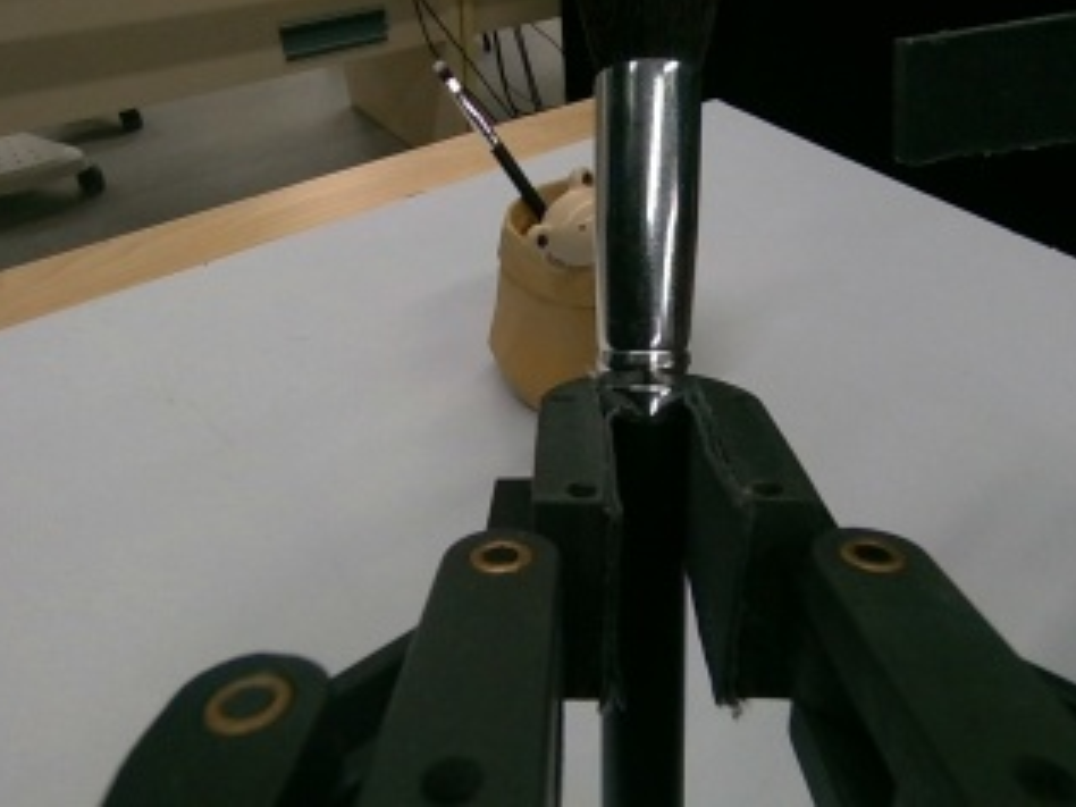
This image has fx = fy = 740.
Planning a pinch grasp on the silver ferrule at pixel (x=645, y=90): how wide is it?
11 millimetres.
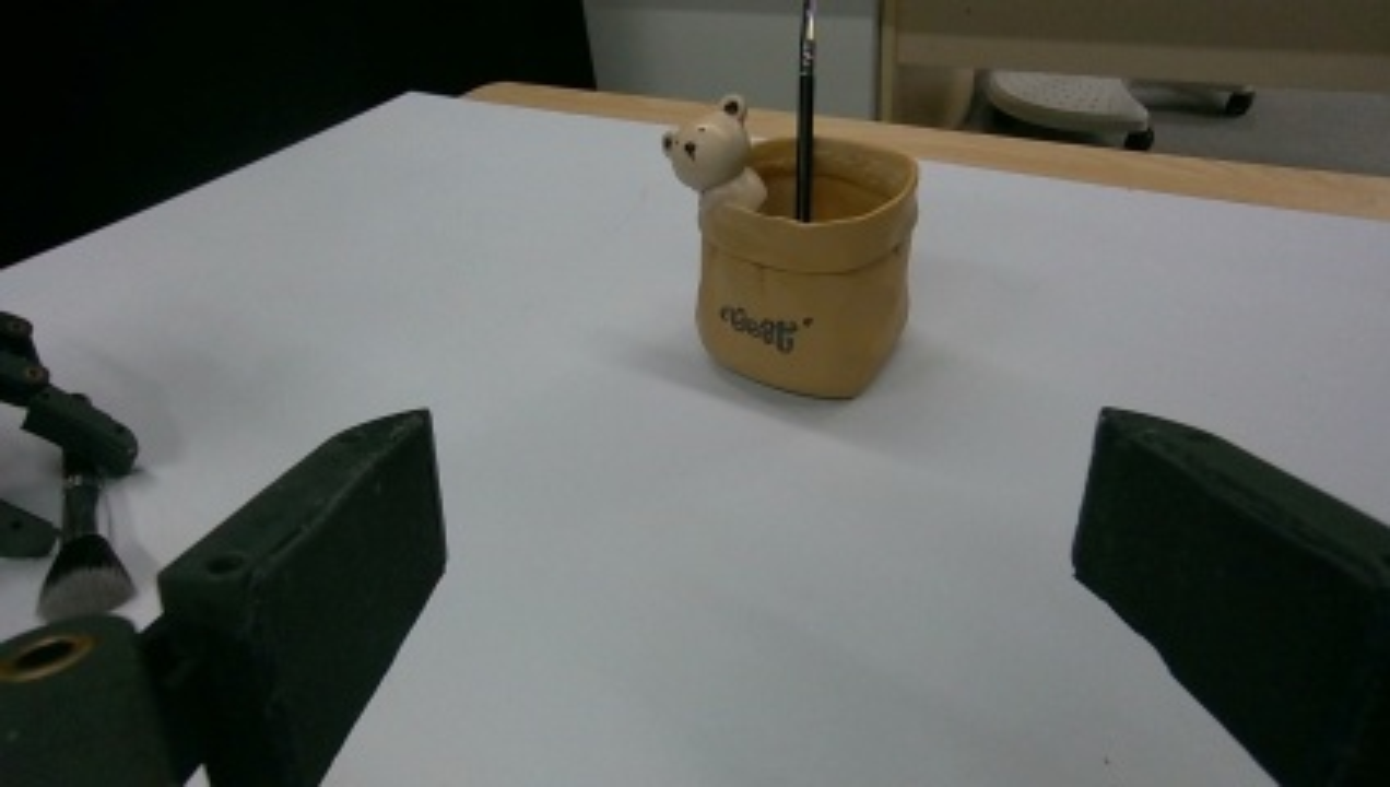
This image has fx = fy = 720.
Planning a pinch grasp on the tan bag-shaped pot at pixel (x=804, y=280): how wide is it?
73 millimetres.
